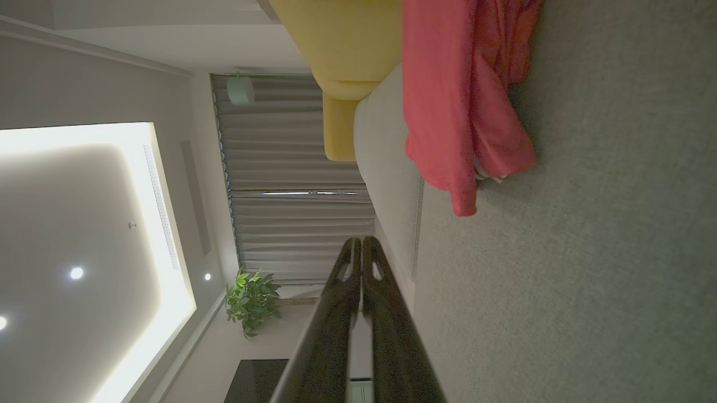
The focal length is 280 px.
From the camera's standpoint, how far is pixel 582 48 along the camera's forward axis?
130 mm

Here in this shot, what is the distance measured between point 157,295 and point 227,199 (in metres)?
1.435

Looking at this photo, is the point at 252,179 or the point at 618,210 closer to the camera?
the point at 618,210

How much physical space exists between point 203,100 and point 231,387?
3.229m

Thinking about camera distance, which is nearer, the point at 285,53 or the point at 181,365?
the point at 285,53

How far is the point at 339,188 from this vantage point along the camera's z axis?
12.630ft

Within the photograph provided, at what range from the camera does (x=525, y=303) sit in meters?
0.171

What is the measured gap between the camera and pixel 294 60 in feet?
8.225

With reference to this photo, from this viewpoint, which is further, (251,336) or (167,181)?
(251,336)

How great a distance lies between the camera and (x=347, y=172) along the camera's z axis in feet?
12.374

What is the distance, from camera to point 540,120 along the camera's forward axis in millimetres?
158

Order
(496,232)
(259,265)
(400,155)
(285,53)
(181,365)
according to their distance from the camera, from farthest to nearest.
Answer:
(259,265)
(181,365)
(285,53)
(400,155)
(496,232)

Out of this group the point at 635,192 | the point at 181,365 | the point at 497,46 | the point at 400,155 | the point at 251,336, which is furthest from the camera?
the point at 251,336

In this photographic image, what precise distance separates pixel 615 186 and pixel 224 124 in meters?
4.013

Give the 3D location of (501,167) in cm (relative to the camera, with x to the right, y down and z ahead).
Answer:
(8.4, -3.3, 16.2)

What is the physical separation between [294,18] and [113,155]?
2.719 metres

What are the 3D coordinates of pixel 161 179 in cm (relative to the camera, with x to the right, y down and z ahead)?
(-203.3, -46.0, 280.8)

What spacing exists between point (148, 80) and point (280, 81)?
4.483 feet

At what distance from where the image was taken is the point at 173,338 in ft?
9.668

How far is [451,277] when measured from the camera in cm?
27.8

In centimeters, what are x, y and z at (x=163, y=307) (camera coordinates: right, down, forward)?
(-218.9, 93.9, 304.2)

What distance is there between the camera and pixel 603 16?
0.119 m

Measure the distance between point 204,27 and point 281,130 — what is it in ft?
6.572
